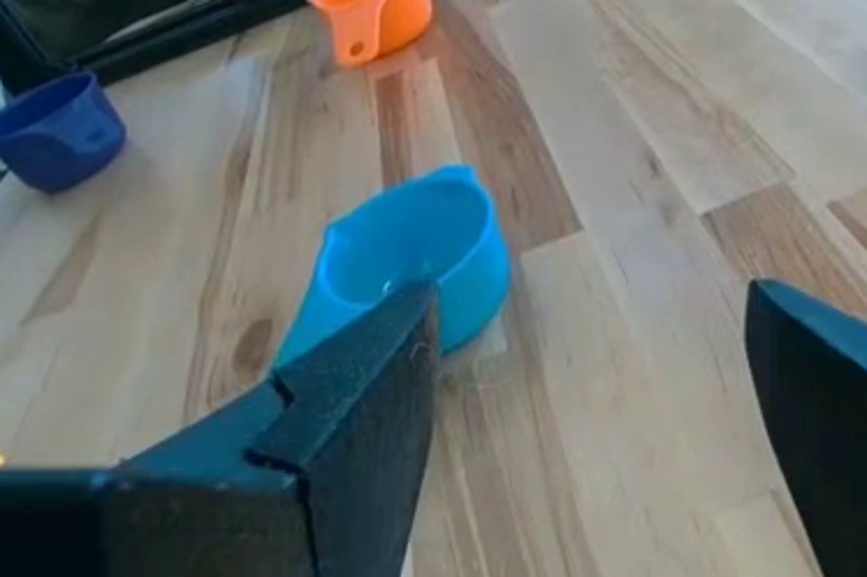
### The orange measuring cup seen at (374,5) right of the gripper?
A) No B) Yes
A

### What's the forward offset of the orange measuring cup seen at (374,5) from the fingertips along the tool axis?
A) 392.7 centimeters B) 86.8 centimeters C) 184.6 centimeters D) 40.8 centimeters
D

